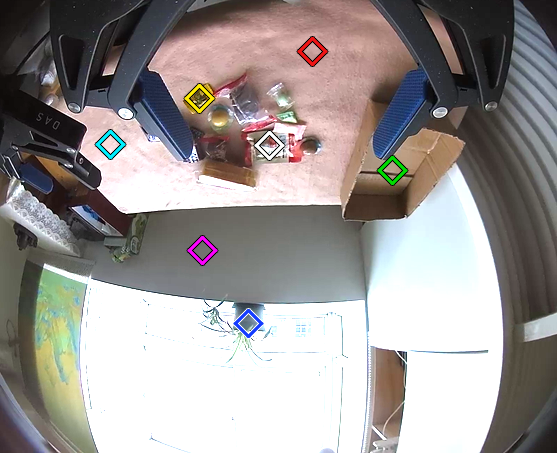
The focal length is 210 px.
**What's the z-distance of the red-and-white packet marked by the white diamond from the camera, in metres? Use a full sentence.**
In this image, the depth of the red-and-white packet marked by the white diamond is roughly 0.340m.

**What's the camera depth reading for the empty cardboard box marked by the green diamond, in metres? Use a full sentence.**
Looking through the camera, the empty cardboard box marked by the green diamond is about 0.389m away.

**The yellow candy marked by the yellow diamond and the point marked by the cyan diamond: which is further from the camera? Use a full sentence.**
Of the yellow candy marked by the yellow diamond and the point marked by the cyan diamond, the more remote from the camera is the point marked by the cyan diamond.

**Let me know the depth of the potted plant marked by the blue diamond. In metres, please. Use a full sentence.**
From the lens, the potted plant marked by the blue diamond is about 0.803m away.

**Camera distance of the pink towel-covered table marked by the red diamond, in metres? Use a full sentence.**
In this image, the depth of the pink towel-covered table marked by the red diamond is roughly 0.201m.

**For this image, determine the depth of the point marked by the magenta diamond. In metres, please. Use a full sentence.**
The distance from the camera to the point marked by the magenta diamond is 0.949m.

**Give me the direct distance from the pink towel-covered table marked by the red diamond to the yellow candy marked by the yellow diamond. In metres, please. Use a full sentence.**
Measured point to point, the pink towel-covered table marked by the red diamond and the yellow candy marked by the yellow diamond are 0.167m apart.

